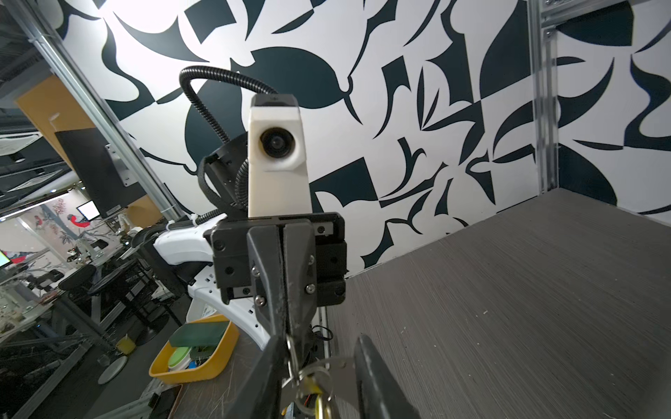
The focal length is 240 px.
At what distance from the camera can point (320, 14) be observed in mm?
526

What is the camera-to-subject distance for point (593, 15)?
0.465m

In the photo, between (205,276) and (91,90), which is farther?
(91,90)

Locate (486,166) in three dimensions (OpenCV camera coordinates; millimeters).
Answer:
(484, -124, 682)

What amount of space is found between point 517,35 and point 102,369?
3.652 m

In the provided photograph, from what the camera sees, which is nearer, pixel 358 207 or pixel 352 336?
pixel 352 336

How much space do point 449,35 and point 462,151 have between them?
273 mm

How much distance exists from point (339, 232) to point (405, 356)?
0.401 metres

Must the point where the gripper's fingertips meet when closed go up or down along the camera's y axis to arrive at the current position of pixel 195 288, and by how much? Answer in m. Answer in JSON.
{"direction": "down", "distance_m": 0.082}

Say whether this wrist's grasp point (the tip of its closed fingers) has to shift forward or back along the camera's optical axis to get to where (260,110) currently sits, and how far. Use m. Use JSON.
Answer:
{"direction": "forward", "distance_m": 0.043}

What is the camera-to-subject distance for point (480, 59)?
0.577m

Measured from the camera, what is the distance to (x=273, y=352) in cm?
7.8

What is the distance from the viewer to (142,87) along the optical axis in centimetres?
56.3

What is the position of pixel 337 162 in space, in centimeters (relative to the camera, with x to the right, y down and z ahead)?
(4.8, -12.9, 65.7)

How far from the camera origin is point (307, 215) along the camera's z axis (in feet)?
0.606

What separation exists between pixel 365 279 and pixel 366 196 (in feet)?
0.748

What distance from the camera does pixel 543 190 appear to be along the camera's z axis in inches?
27.63

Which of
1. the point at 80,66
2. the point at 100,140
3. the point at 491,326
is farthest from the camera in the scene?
the point at 100,140

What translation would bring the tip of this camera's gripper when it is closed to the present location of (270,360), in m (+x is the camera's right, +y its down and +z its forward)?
(-0.014, -0.007, -0.020)

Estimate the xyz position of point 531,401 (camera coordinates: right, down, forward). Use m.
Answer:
(0.307, 0.256, 0.340)

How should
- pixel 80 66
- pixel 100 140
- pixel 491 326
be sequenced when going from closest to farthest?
1. pixel 491 326
2. pixel 80 66
3. pixel 100 140

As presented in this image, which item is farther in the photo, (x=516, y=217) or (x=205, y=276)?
(x=516, y=217)

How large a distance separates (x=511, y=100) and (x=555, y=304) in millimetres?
478

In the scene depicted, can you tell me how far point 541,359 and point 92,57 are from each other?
3.425 ft

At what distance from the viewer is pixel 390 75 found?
581 millimetres

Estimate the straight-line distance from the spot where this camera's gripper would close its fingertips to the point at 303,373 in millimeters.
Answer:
23

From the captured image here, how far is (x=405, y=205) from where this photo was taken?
71.9 centimetres
